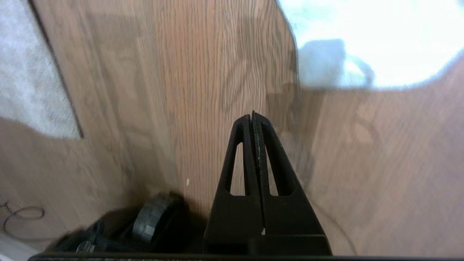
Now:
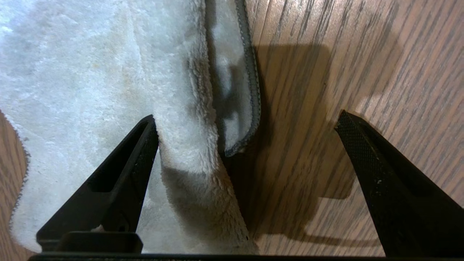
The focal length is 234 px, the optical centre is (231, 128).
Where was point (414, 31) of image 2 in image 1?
out of view
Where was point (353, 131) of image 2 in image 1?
on the gripper
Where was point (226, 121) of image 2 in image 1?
out of view
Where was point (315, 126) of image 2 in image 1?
out of view
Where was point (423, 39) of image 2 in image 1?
out of view
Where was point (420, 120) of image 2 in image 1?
out of view
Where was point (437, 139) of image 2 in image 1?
out of view
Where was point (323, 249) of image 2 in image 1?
out of view
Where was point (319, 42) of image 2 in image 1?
out of view
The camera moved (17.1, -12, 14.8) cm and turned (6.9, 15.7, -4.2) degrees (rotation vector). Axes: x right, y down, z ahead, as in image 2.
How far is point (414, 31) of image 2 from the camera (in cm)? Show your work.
Match in image 1: out of view, so can't triangulate
Estimated depth ≈ 10.7 cm
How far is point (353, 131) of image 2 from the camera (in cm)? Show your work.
Match in image 1: it moves with the camera, so can't triangulate
Estimated depth ≈ 10.8 cm
